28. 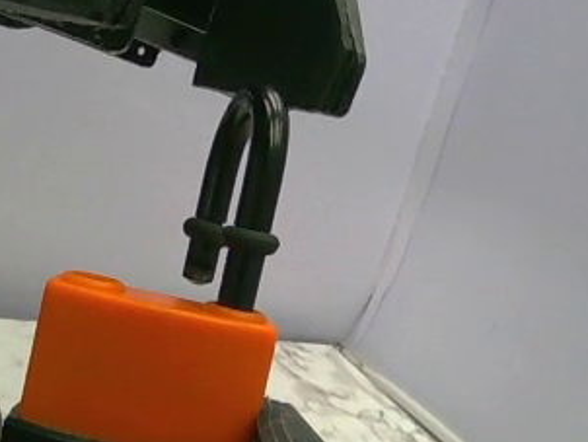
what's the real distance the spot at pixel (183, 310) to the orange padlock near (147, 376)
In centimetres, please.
1.3 cm

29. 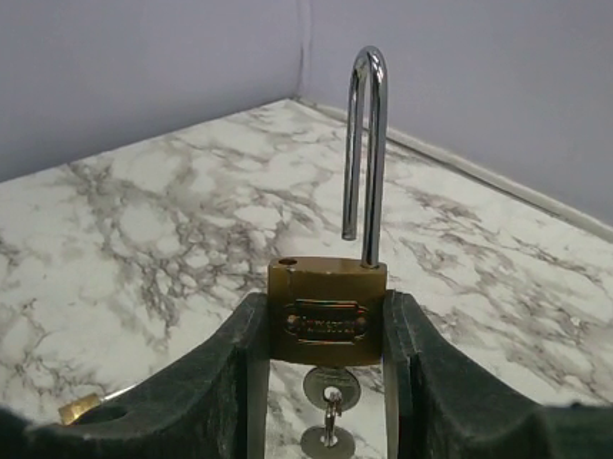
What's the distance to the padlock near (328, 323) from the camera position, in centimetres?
14.0 cm

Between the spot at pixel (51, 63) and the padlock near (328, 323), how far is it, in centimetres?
69.4 cm

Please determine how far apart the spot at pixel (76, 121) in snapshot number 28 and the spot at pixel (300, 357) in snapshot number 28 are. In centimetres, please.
38.2 cm

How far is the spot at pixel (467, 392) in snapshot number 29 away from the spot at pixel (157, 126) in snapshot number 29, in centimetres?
81.3 cm

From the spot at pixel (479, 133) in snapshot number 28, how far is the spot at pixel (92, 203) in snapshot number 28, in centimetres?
43.3 cm

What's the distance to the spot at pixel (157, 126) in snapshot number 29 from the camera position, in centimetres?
83.8 cm

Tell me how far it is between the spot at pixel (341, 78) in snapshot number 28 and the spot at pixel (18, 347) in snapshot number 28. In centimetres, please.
60.6 cm

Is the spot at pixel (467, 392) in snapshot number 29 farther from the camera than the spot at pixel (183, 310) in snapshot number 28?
no

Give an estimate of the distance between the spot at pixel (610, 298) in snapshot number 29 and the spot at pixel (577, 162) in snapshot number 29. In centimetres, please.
18.6 cm

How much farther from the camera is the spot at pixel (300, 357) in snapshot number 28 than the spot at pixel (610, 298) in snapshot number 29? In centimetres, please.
41.3 cm

